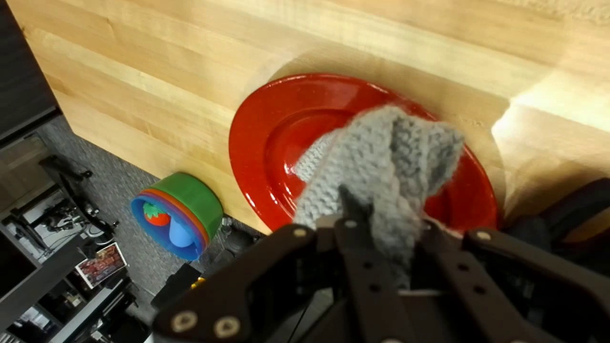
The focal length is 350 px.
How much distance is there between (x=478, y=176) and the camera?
242 mm

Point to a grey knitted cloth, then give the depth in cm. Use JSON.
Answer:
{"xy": [372, 161], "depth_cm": 13.6}

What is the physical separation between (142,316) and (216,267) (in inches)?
191.94

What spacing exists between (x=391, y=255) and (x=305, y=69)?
20.5 centimetres

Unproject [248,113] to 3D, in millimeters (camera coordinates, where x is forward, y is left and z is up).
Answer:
(317, 51, 53)

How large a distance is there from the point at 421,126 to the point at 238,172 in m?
0.27

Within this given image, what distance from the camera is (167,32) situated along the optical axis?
339 mm

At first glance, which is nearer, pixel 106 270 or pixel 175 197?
pixel 175 197

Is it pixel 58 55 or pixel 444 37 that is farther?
pixel 58 55

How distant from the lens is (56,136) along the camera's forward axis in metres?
3.45

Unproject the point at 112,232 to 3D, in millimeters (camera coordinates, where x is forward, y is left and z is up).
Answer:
(4542, 2499, -792)

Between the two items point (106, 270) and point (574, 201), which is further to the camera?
point (106, 270)

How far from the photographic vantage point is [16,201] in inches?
148.30

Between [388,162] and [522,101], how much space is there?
0.486ft

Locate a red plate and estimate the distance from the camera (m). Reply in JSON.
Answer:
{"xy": [258, 128], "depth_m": 0.329}

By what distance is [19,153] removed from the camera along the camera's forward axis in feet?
12.04

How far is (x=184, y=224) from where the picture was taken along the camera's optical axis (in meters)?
0.45

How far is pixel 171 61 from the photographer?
0.36m

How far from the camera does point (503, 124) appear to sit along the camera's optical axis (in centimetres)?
24.0
